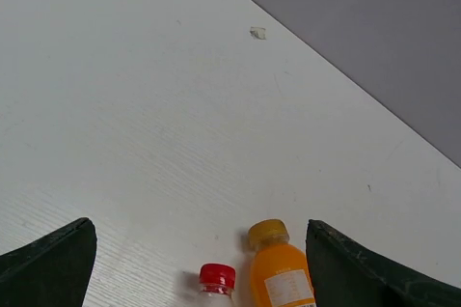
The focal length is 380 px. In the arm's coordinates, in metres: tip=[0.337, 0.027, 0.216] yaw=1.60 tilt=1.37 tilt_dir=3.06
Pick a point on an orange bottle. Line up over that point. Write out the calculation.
Orange bottle: at (281, 283)
Going straight down, the gripper lands at: (86, 299)
Gap right in the picture: about 0.153 m
Gap up in the picture: about 0.019 m
Picture right, in the arm's axes = (cos(yaw), sin(yaw)) = (cos(1.60), sin(1.60)) = (-0.029, 1.000)
Picture up, in the arm's axes = (-sin(yaw), cos(yaw)) = (-1.000, -0.029)
Move = gap right * picture right + gap up * picture up = 0.153 * (-0.029, 1.000) + 0.019 * (-1.000, -0.029) = (-0.023, 0.152) m
Target = tip + move = (0.337, 0.027) + (-0.023, 0.152) = (0.314, 0.179) m
Distance to move = sqrt((-0.023)^2 + 0.152^2) = 0.154 m
Lined up before moving (within 0.02 m)? 0.154 >= 0.02, so no
